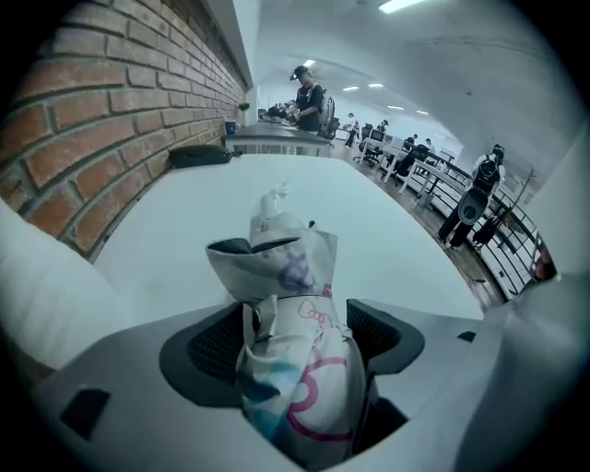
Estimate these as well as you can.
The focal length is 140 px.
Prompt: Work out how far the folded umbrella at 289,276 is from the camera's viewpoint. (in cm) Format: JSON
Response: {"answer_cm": 6.8}

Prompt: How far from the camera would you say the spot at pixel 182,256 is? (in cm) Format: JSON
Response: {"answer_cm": 13.3}

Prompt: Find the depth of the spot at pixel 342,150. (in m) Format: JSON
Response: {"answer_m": 4.304}

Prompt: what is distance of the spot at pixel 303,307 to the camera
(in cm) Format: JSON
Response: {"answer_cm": 6.5}

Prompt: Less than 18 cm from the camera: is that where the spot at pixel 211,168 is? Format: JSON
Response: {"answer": false}

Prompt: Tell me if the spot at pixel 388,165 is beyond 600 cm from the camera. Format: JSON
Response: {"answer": false}

